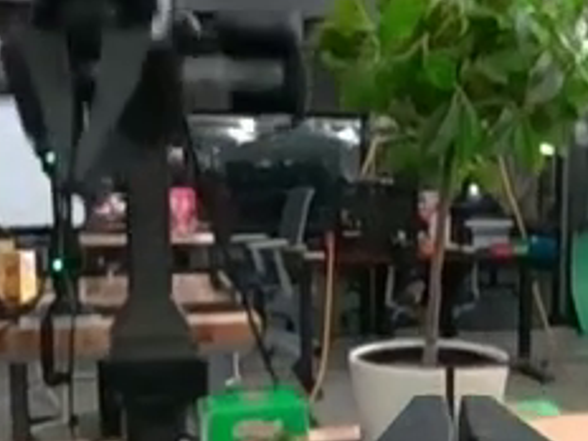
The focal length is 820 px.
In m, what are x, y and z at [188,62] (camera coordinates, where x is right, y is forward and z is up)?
(-0.047, 0.402, 0.072)

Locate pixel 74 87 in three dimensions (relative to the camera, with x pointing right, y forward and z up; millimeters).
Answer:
(-88, 362, 53)

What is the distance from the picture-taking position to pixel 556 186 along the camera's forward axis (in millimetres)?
5060

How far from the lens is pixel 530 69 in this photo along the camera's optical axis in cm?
58.0

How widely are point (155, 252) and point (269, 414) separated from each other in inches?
7.74

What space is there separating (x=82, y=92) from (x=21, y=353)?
5.054 ft

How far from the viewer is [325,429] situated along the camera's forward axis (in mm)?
923

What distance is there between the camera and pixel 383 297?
4.44 m

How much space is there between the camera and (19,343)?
1.79 metres

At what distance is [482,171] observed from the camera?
0.64 metres

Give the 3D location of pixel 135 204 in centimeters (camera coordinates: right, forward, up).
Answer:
(-13.1, 72.7, 1.2)

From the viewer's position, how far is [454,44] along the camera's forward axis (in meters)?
0.61

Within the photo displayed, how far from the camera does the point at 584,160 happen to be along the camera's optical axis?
5.07 meters

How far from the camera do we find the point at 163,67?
38.4cm

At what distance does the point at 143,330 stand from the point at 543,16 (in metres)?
0.41

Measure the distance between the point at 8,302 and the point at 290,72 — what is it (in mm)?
1691

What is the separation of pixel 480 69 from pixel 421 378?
0.756ft

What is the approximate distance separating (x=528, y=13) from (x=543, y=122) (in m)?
0.08
